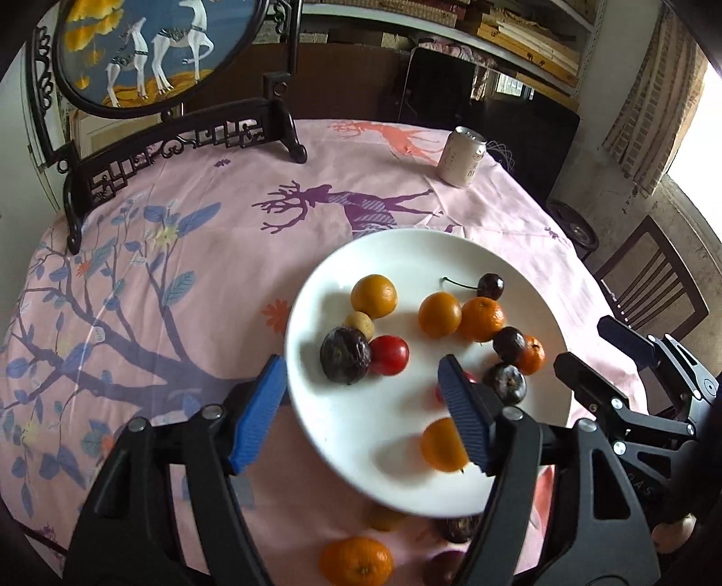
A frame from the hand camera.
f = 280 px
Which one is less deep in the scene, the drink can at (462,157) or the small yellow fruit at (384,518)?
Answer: The small yellow fruit
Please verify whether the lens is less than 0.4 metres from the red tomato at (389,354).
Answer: Yes
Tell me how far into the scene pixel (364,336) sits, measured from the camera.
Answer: Approx. 18.5 centimetres
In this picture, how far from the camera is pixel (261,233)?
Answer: Approx. 27.3 centimetres
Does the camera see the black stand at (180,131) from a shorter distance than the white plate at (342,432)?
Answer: No
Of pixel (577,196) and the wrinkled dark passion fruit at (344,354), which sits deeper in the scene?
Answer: Pixel (577,196)
